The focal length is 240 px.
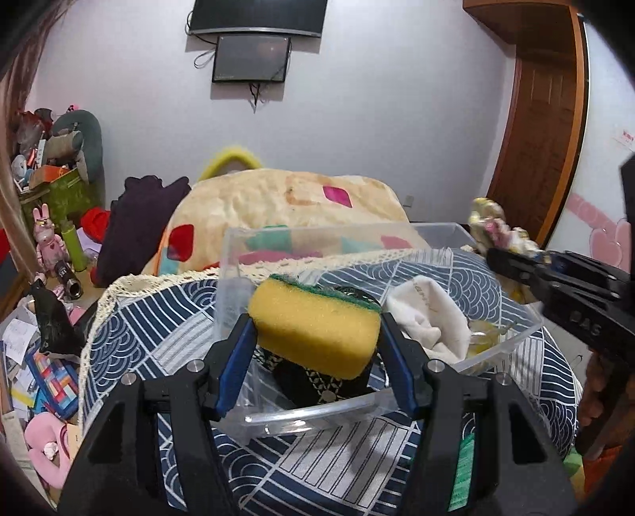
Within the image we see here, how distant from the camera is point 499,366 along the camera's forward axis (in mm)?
177

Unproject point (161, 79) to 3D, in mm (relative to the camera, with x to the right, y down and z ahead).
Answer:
(-868, -983, 861)

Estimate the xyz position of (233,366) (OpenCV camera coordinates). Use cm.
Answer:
(-3.0, 3.9, 7.8)

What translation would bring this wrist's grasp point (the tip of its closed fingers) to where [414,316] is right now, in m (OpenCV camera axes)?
(0.068, 0.007, 0.030)

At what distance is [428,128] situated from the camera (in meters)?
1.43

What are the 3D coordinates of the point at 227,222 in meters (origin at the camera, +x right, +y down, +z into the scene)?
(-0.213, -0.082, 0.538)

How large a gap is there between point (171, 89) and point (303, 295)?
1481 mm

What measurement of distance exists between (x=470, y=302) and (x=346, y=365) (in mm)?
223

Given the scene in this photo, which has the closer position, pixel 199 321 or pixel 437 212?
pixel 199 321

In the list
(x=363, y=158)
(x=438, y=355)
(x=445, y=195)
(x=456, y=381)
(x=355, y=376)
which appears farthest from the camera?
(x=445, y=195)

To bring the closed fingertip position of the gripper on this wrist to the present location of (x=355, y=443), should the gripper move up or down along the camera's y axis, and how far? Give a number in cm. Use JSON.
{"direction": "down", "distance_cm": 9.7}

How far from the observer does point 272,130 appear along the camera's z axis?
1.25 m

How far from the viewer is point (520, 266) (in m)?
0.12

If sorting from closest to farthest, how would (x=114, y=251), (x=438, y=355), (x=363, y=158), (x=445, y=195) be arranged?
(x=438, y=355) < (x=114, y=251) < (x=363, y=158) < (x=445, y=195)

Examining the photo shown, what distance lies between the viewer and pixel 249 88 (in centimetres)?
106.5

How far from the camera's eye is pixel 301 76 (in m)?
1.09

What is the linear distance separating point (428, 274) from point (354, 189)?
53.4 centimetres

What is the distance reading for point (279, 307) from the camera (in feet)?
0.36

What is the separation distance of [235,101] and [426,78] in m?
1.24

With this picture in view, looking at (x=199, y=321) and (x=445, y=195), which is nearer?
(x=199, y=321)

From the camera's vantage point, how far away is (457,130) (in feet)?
4.86

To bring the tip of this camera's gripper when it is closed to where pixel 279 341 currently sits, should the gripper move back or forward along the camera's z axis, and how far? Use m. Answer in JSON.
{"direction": "back", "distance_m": 0.025}

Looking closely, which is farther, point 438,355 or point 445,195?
point 445,195

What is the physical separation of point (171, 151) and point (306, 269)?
136.5 cm

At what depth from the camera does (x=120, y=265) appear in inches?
17.53

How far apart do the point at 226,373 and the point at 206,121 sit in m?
1.44

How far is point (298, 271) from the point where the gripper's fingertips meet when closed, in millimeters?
137
